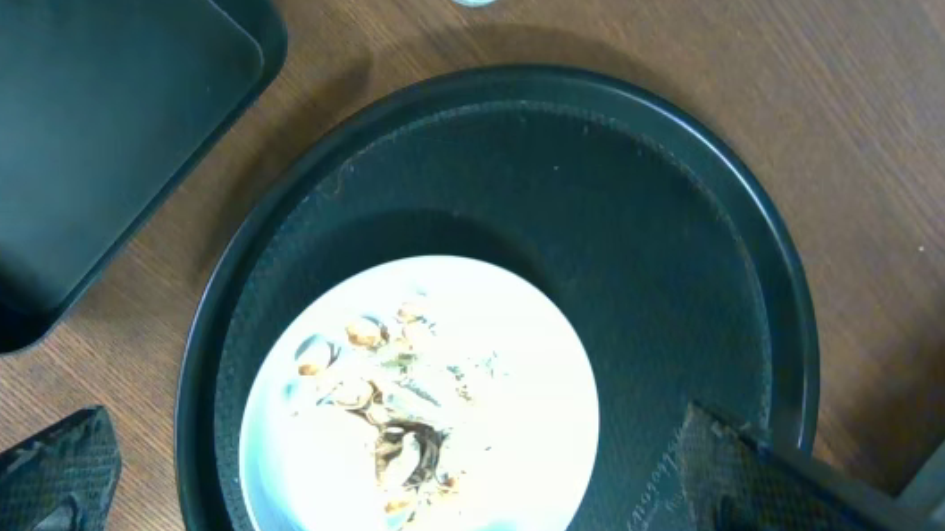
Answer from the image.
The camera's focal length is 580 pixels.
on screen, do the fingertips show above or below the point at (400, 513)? above
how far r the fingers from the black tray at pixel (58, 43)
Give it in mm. 255 millimeters
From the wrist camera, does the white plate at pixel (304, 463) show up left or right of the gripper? left
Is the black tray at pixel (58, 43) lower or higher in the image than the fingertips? higher
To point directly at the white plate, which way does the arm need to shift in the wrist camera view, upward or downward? down
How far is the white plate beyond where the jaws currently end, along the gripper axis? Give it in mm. 141 millimeters
